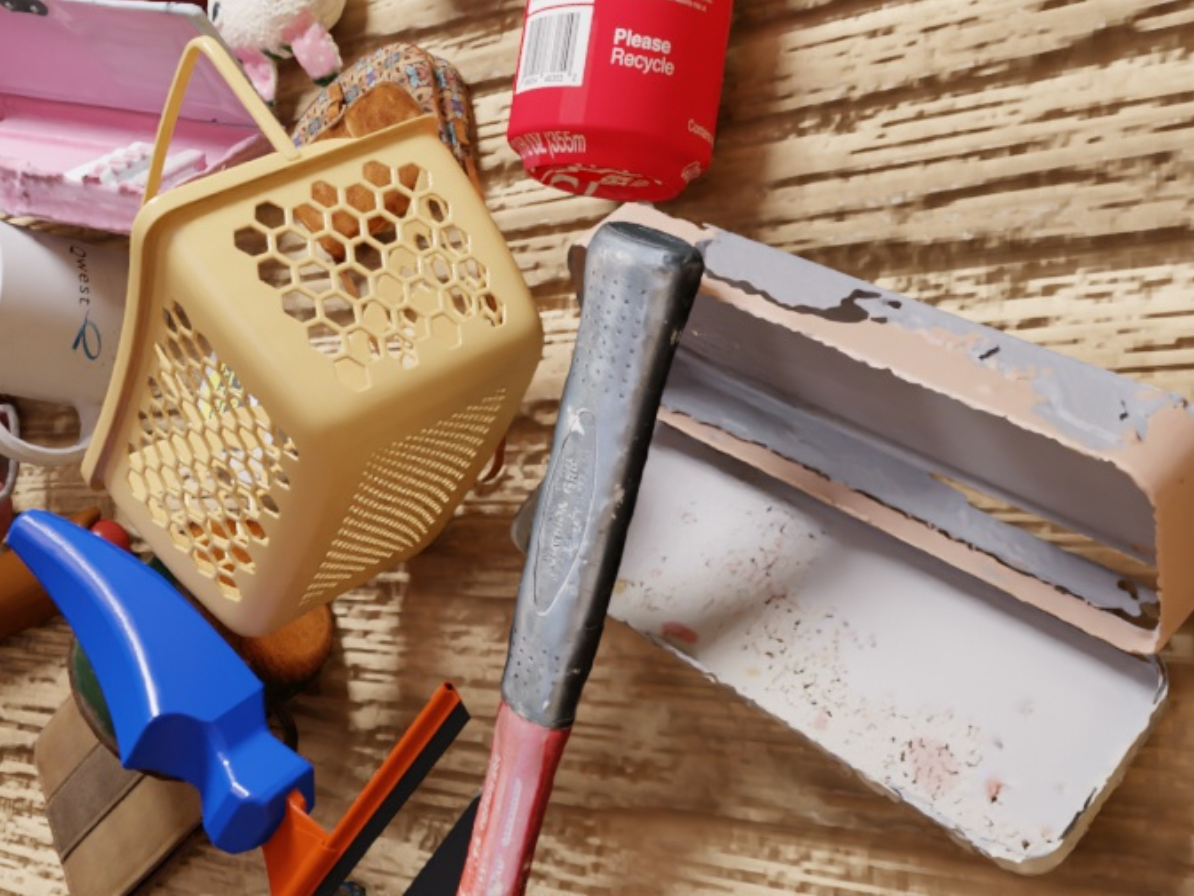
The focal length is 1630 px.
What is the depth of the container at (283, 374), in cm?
61.1
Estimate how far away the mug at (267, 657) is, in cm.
67.6
